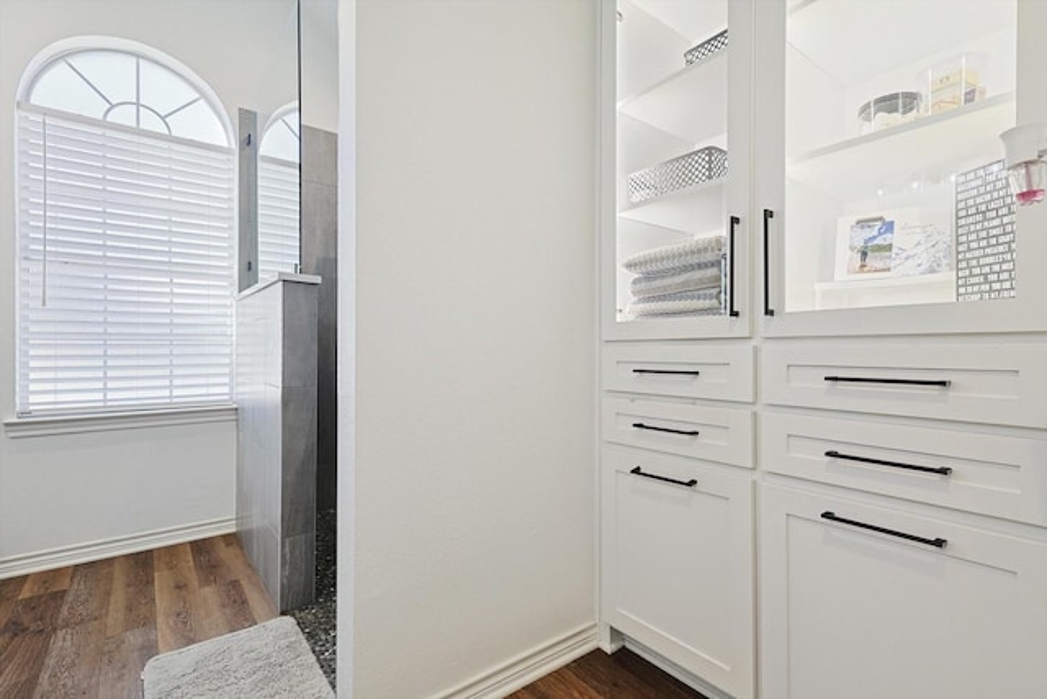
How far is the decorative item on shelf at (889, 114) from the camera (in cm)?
118.2
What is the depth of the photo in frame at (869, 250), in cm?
121.0
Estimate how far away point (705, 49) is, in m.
1.458
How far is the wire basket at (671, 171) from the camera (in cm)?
152.7
